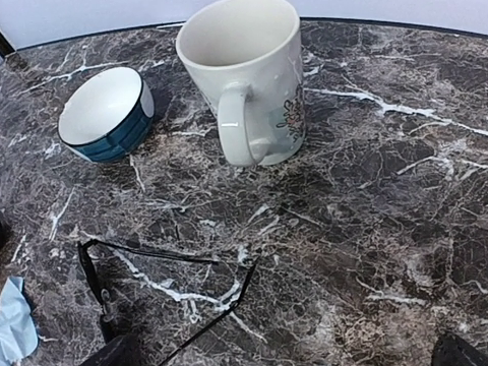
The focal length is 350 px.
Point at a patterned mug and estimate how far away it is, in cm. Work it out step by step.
Location: (239, 46)
Opposite edges: (195, 83), (302, 77)
Span in pixels = √((302 − 195)² + (83 − 77)²) = 107 px
Real span ≈ 8.0 cm
Depth = focal length × real span / span in pixels = 350 × 8.0 / 107 = 26.2 cm
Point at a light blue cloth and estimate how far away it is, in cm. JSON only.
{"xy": [11, 341], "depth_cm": 26.9}
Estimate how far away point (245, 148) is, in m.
0.224
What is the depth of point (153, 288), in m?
0.295
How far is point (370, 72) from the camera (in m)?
0.379
